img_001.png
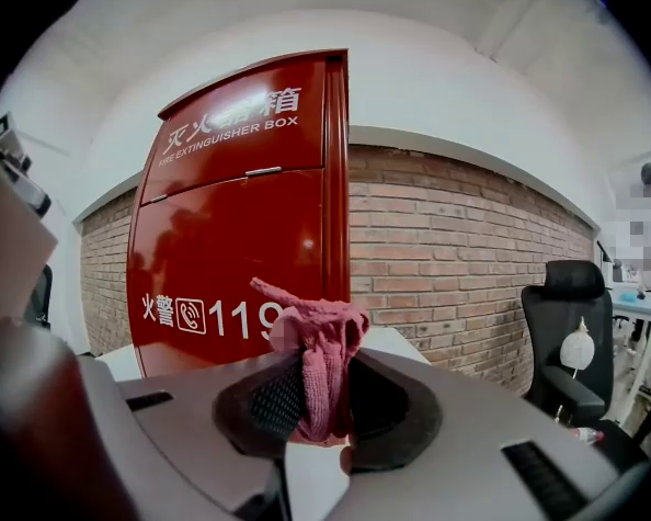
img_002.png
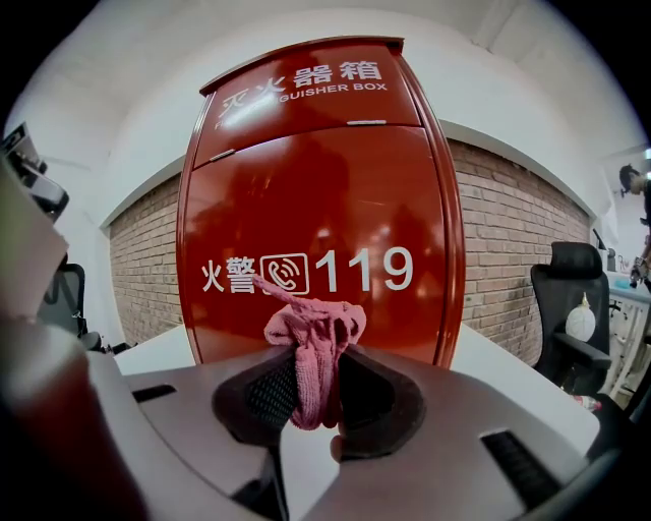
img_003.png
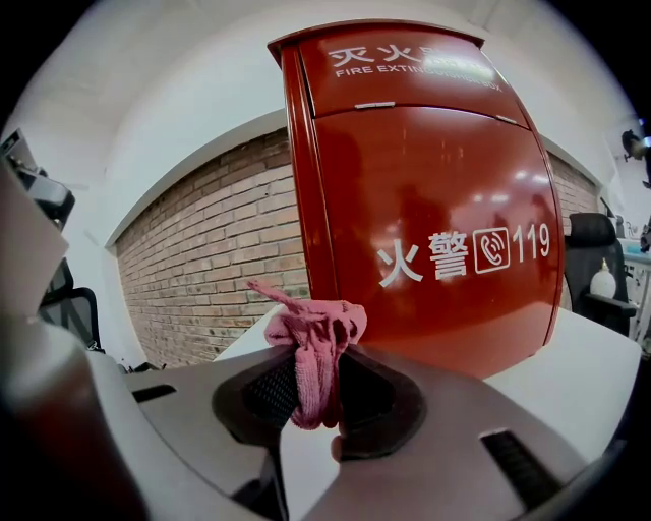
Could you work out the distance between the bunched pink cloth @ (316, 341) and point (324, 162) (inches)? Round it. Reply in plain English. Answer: Best guess: 5 inches.
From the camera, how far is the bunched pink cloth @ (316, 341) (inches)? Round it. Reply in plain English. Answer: It's roughly 3 inches from the lens.
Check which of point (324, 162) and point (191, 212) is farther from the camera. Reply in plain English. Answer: It's point (191, 212).
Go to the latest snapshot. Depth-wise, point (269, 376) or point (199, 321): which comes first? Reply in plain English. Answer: Point (269, 376), I think.
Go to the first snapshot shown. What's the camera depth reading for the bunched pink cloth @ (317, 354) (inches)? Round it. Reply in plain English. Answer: Depth: 3 inches.
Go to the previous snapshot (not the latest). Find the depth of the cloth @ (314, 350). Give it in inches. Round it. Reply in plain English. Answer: Approximately 3 inches.
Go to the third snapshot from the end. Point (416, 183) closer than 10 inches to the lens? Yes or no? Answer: no
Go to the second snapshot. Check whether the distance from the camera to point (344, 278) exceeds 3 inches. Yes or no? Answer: yes
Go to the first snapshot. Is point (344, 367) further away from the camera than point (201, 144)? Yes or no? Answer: no
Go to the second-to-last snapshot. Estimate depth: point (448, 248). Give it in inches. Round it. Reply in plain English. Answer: About 4 inches.
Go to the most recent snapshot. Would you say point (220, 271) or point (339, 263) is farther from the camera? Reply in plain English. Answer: Point (220, 271) is deeper.
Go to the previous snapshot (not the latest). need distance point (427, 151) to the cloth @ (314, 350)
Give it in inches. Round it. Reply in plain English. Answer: Roughly 7 inches.
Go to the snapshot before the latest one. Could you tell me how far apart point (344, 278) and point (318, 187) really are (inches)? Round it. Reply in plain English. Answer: Roughly 3 inches.
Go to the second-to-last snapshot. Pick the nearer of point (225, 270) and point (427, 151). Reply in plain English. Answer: It looks like point (427, 151) is nearer.
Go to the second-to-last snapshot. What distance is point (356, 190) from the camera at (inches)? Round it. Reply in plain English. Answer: Roughly 5 inches from the viewpoint.
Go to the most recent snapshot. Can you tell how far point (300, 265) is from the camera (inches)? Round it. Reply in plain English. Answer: I'd estimate 22 inches.
